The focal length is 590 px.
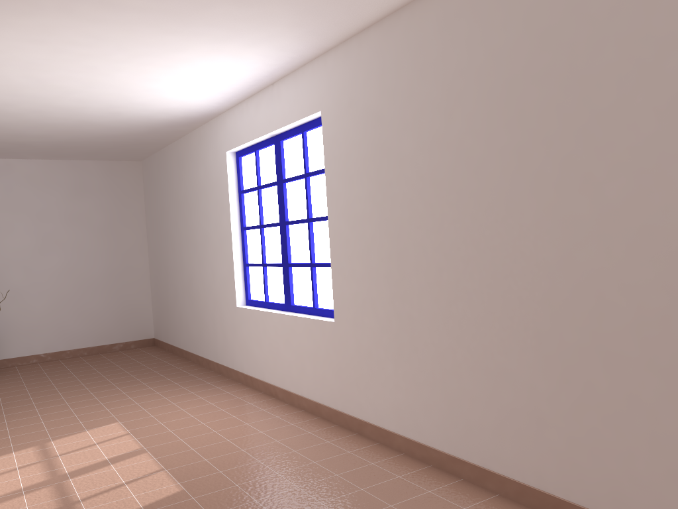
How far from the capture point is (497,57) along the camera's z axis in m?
2.65

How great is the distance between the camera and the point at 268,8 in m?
3.08

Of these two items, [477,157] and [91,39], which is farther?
[91,39]

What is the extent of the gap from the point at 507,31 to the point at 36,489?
3.38 metres

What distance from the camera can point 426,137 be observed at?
3.09 metres

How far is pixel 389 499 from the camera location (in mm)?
2834

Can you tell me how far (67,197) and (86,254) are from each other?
747 millimetres

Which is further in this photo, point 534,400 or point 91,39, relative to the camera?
point 91,39

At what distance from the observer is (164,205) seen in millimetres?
7171

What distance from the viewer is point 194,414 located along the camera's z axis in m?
4.50

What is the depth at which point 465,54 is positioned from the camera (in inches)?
111

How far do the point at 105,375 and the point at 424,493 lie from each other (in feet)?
14.4

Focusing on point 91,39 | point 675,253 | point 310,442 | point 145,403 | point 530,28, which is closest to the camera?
point 675,253

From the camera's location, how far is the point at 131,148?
22.8ft

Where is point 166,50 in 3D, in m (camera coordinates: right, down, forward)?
(-1.06, -1.26, 3.63)

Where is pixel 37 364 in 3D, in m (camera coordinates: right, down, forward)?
(-3.63, 1.33, 7.07)

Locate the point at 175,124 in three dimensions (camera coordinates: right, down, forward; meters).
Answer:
(-1.60, -1.27, 5.75)

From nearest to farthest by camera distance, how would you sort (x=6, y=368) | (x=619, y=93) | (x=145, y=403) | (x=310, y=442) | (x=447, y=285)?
(x=619, y=93)
(x=447, y=285)
(x=310, y=442)
(x=145, y=403)
(x=6, y=368)

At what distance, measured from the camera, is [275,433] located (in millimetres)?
3937

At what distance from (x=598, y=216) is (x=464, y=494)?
4.83 feet

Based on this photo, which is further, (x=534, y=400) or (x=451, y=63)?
(x=451, y=63)

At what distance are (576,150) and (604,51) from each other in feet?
1.24

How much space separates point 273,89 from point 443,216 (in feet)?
6.98
